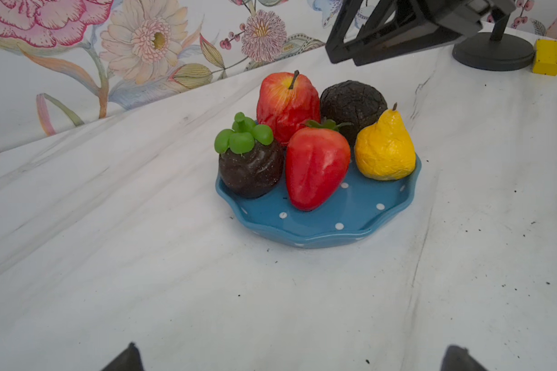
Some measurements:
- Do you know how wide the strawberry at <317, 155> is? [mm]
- 54 mm
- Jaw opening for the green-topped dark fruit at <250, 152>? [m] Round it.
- 0.06 m
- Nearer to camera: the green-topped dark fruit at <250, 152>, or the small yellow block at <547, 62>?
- the green-topped dark fruit
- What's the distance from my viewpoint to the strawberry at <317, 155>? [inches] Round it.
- 10 in
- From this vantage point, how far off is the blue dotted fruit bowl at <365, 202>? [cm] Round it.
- 28 cm
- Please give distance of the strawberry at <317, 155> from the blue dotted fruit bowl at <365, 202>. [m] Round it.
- 0.06 m
